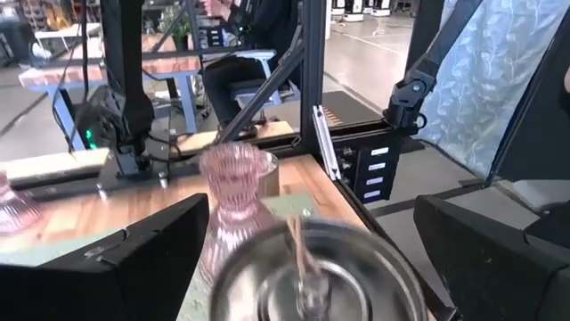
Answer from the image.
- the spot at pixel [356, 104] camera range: 2.971 metres
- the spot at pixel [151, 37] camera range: 1.518 metres
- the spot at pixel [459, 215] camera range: 0.086 metres
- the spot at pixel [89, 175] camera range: 0.578 metres
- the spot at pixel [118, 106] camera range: 0.468 metres
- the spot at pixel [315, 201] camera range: 0.499 metres
